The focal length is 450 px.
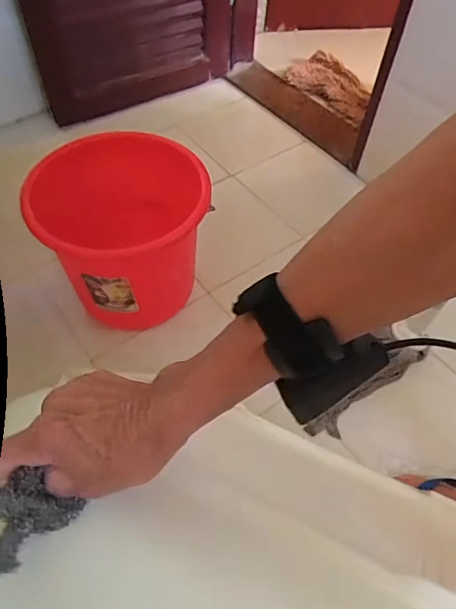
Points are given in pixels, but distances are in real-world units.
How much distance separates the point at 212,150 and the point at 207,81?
29.7 centimetres

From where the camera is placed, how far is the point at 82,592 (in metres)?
0.309

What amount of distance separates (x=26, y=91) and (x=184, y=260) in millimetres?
817

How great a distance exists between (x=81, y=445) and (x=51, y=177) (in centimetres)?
63.9

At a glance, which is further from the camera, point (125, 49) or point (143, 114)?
point (143, 114)

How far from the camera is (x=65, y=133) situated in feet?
4.292

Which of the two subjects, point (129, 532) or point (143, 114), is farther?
point (143, 114)

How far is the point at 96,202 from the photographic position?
2.715ft

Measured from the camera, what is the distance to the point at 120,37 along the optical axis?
1.205m

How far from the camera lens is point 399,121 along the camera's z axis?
1.086m

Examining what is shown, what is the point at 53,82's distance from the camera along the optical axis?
1.227 m

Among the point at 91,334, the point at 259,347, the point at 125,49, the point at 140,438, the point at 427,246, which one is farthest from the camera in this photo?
the point at 125,49

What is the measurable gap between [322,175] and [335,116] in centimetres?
28.2

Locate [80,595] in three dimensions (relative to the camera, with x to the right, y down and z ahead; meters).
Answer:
(-0.102, 0.201, 0.309)

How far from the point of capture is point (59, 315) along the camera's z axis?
1.044 meters

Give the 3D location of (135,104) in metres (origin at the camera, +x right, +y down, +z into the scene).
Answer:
(-0.284, -0.615, 1.369)

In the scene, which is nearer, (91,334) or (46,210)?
(46,210)

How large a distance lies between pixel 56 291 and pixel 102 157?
381 millimetres

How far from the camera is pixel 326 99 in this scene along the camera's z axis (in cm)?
146.7

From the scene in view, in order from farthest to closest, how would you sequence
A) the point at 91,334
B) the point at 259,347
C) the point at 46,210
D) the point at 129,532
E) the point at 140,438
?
the point at 91,334 > the point at 46,210 > the point at 129,532 > the point at 140,438 > the point at 259,347

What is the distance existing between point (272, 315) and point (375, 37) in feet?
6.312

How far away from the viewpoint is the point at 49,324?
40.42 inches

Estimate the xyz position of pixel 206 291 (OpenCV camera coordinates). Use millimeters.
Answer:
(-51, -31, 1042)
